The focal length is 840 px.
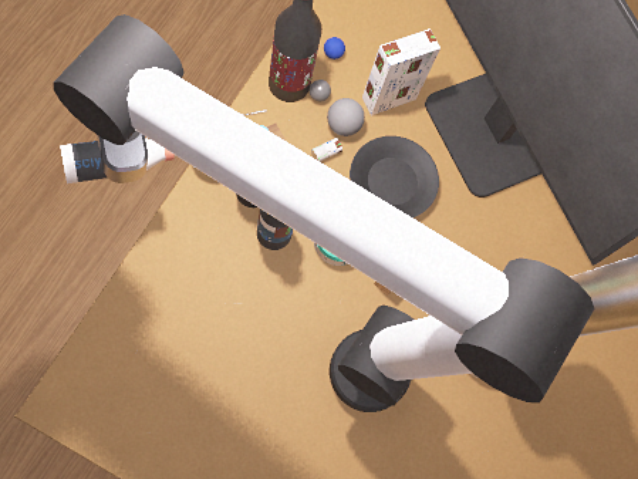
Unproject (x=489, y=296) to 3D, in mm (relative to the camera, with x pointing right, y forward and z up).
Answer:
(170, 829, -57)

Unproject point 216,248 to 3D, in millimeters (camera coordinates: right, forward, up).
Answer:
(-172, 1413, -15)

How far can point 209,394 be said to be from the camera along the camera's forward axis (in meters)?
1.336

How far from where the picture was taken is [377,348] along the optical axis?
1.162 meters

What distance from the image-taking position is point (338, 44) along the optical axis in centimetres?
152.0

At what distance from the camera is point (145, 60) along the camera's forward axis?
93.9 centimetres

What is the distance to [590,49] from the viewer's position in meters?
1.154

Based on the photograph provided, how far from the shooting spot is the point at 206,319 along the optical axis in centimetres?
137.3

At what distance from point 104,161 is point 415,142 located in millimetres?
613

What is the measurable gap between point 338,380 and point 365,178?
1.204 feet

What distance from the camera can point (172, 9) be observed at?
92.75 inches

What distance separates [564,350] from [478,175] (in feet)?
2.361

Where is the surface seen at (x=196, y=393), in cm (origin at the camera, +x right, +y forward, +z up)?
(-19.4, 133.4, -24.4)

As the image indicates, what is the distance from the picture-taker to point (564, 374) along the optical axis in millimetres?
1414

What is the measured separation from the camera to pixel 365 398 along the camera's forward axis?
1.327 metres
